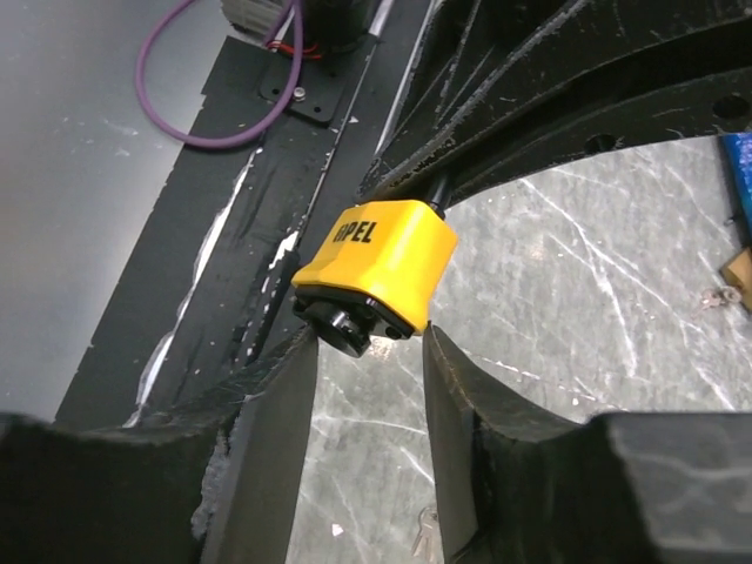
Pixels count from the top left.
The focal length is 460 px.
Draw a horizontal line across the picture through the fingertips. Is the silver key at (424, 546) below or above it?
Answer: In the picture, the silver key at (424, 546) is below the fingertips.
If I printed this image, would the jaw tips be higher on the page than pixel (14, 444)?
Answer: Yes.
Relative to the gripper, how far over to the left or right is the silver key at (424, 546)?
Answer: It's 1.5 inches right.
